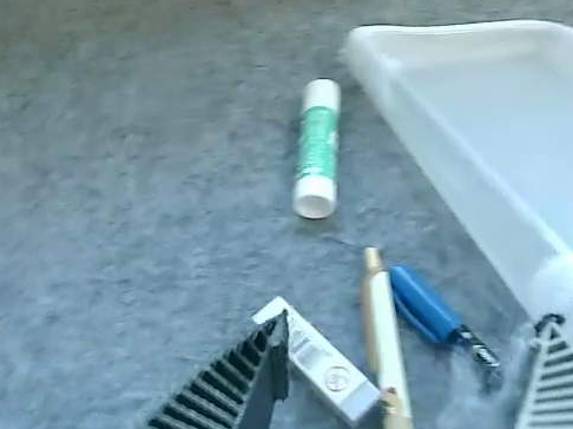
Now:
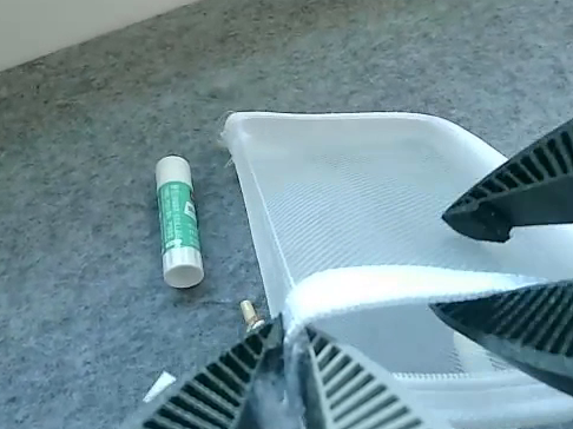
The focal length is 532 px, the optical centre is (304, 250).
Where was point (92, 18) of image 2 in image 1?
out of view
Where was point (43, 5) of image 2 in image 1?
out of view
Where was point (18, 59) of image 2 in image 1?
out of view
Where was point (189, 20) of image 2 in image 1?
out of view
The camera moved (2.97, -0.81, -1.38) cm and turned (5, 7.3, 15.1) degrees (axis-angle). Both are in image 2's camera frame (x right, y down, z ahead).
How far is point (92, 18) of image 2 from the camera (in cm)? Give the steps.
Same point in image 1: out of view, so can't triangulate
Depth ≈ 42.9 cm
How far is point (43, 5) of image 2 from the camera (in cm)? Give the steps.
Same point in image 1: out of view, so can't triangulate
Depth ≈ 41.1 cm
